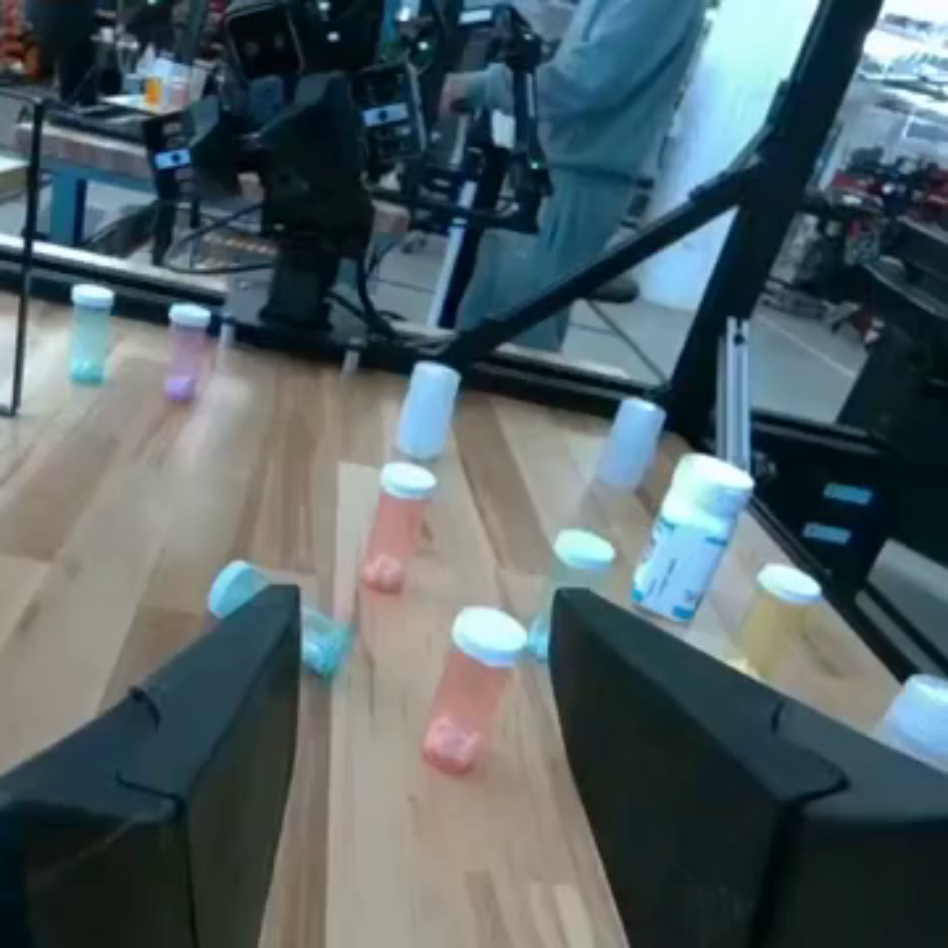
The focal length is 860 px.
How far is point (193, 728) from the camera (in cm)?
6.8
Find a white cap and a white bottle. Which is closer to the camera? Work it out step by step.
White cap: pixel (491, 635), depth ~ 30.6 cm
White bottle: pixel (712, 488), depth ~ 44.7 cm
Compare the depths: 30.6 < 44.7
Closer to the camera: white cap
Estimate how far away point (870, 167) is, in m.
3.98
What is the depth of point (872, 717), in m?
0.43
